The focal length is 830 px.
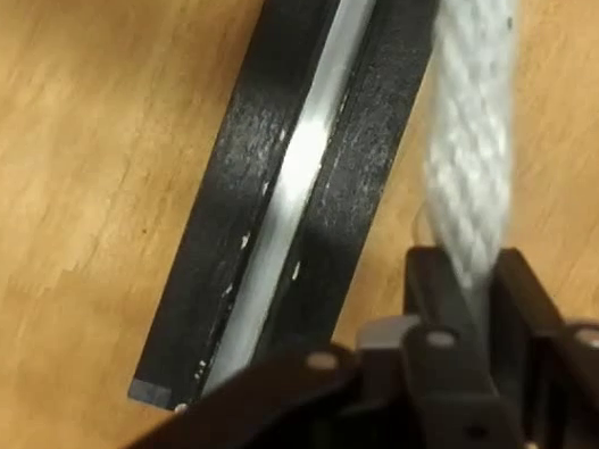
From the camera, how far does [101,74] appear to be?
0.375 metres

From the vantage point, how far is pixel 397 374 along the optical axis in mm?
127

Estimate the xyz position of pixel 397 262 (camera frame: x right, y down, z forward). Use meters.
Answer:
(0.045, 0.017, 0.381)

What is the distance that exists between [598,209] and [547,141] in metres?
0.040

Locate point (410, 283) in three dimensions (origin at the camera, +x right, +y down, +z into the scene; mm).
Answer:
(21, 11, 158)

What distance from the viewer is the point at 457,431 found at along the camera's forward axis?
9.7cm

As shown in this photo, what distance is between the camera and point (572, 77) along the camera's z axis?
0.378 meters

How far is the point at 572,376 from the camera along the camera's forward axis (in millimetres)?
118

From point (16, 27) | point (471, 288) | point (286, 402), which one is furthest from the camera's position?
point (16, 27)

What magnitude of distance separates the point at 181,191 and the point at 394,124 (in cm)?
11.0

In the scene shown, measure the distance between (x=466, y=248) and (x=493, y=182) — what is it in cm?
1.4

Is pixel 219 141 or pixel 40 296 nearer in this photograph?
pixel 219 141

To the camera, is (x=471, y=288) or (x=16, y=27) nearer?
(x=471, y=288)

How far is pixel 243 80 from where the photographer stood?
12.59 inches

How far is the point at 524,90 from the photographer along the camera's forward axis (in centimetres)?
37.8

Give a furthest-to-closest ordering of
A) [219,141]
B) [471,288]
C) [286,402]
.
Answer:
[219,141] → [471,288] → [286,402]

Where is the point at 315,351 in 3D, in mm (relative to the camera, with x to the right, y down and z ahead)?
(2, 19, 121)

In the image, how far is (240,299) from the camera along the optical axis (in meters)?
0.325

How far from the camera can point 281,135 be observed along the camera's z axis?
0.320m

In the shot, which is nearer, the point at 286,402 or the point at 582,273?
the point at 286,402

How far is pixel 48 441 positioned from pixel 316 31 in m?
0.220

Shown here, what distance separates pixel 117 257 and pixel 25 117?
0.074m

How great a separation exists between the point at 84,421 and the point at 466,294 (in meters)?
0.267
